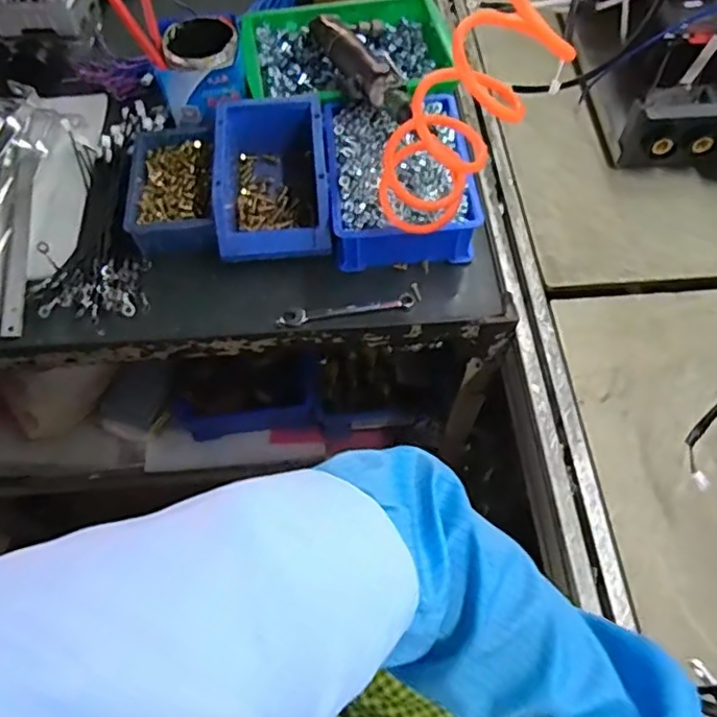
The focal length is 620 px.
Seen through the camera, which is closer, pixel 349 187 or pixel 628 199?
pixel 349 187

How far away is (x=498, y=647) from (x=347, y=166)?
1.542ft

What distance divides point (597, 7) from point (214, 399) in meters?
0.77

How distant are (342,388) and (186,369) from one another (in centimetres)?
25.1

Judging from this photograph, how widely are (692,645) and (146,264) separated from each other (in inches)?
23.42

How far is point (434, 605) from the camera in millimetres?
314

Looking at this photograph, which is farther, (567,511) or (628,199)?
(628,199)

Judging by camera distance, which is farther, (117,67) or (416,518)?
(117,67)

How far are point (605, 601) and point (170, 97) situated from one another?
674mm

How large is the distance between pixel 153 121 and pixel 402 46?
0.33 m

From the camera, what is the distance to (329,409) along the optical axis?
992 mm

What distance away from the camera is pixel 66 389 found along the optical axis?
37.13 inches

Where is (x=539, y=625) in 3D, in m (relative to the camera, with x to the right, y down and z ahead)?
(0.093, 0.136, 0.329)

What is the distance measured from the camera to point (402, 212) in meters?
0.60

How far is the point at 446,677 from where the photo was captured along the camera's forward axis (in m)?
0.33

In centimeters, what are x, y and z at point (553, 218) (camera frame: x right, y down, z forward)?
(22.3, -16.0, 69.7)

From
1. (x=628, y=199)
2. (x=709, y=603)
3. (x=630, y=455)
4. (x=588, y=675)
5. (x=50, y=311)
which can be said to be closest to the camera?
(x=588, y=675)

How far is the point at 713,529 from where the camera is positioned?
533 millimetres

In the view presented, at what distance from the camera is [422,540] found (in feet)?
1.07

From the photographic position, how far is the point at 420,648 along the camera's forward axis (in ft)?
1.08

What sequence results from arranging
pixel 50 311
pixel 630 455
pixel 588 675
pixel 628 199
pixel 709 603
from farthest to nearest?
pixel 628 199
pixel 50 311
pixel 630 455
pixel 709 603
pixel 588 675

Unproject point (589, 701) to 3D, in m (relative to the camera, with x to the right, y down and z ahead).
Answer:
(0.113, 0.167, 0.316)

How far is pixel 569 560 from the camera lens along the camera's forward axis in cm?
52.8
